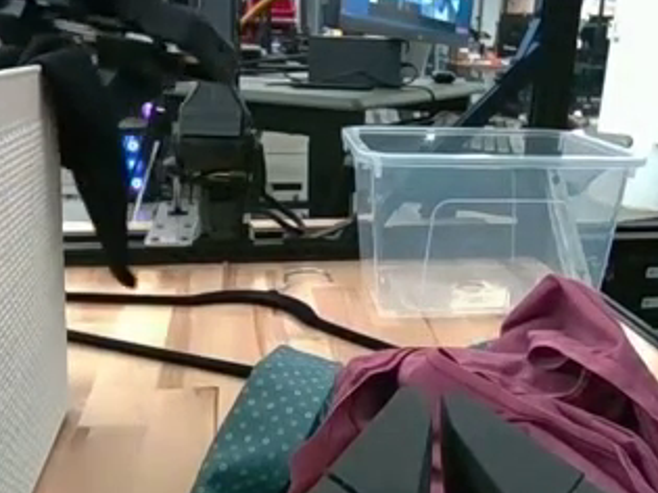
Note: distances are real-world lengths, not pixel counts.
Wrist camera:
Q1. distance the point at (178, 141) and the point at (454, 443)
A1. 0.688m

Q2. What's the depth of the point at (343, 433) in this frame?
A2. 0.257m

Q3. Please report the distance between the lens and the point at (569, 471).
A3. 0.073m

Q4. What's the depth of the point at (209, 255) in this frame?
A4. 0.740m

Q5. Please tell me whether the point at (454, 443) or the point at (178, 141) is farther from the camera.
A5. the point at (178, 141)

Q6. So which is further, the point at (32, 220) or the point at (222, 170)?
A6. the point at (222, 170)

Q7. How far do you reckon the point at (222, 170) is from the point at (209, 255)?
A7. 0.095m

